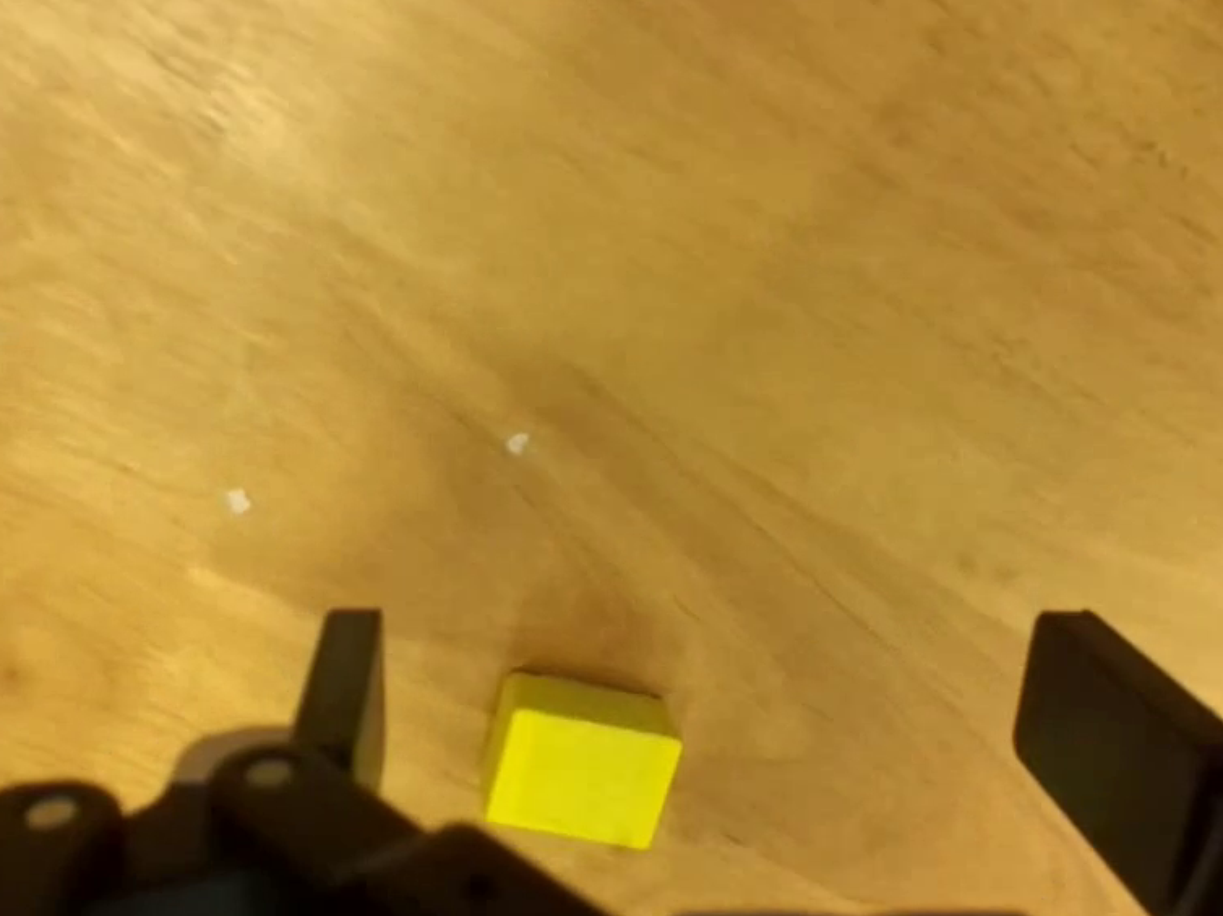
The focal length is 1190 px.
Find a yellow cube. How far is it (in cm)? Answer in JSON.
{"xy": [579, 762], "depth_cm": 24.8}
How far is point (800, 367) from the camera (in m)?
0.241
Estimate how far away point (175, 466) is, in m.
0.242
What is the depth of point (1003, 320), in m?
0.239
